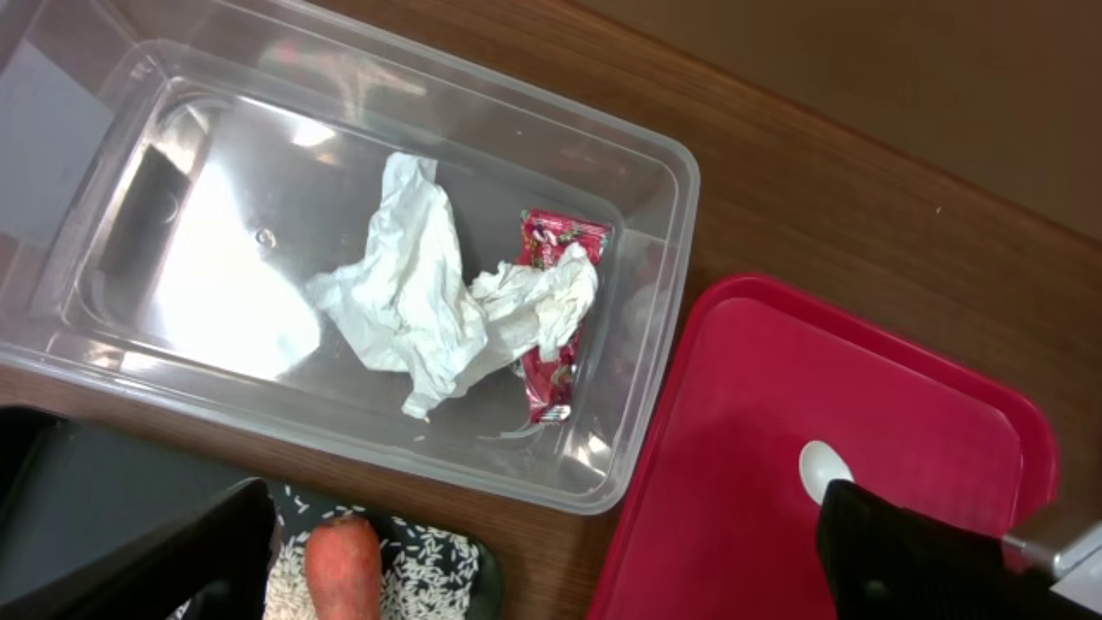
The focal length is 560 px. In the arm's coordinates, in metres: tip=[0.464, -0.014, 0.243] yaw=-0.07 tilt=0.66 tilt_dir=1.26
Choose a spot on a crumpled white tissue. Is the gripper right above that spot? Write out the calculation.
Crumpled white tissue: at (414, 293)
Spot straight below the gripper: (471, 439)
Offset right in the image ≈ -0.036 m
Offset up in the image ≈ 0.082 m
Image right, in the arm's axes = (cos(yaw), sin(yaw)) = (cos(-0.07), sin(-0.07)) = (0.998, -0.070)
Image up, in the arm's axes = (-sin(yaw), cos(yaw)) = (0.070, 0.998)
Move = offset right * image right + offset up * image up = -0.036 * (0.998, -0.070) + 0.082 * (0.070, 0.998) = (-0.030, 0.084) m
New position = tip + move = (0.464, -0.014) + (-0.030, 0.084) = (0.434, 0.070) m
Distance to move = sqrt((-0.030)^2 + 0.084^2) = 0.089 m
Lined up (within 0.02 m)? 0.089 >= 0.02, so no
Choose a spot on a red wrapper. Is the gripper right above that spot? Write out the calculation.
Red wrapper: at (560, 241)
Spot straight below the gripper: (471, 439)
Offset right in the image ≈ 0.049 m
Offset up in the image ≈ 0.120 m
Image right, in the arm's axes = (cos(yaw), sin(yaw)) = (cos(-0.07), sin(-0.07)) = (0.998, -0.070)
Image up, in the arm's axes = (-sin(yaw), cos(yaw)) = (0.070, 0.998)
Move = offset right * image right + offset up * image up = 0.049 * (0.998, -0.070) + 0.120 * (0.070, 0.998) = (0.057, 0.116) m
New position = tip + move = (0.464, -0.014) + (0.057, 0.116) = (0.521, 0.102) m
Distance to move = sqrt(0.057^2 + 0.116^2) = 0.129 m
Lined up (within 0.02 m)? 0.129 >= 0.02, so no
